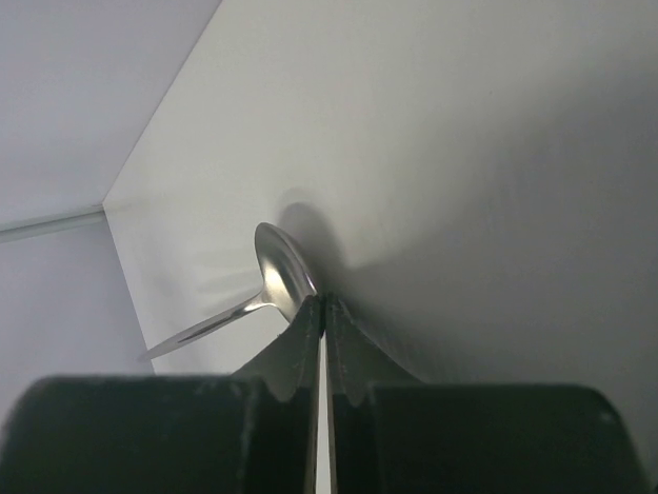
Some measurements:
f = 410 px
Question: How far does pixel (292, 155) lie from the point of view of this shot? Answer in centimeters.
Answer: Maybe 14.9 cm.

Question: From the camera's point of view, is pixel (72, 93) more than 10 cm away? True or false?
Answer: true

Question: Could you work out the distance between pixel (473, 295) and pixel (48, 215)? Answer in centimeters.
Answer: roughly 79.3 cm

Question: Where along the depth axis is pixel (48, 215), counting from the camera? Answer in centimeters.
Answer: 69.8 cm from the camera.

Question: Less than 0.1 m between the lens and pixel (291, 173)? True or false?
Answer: false

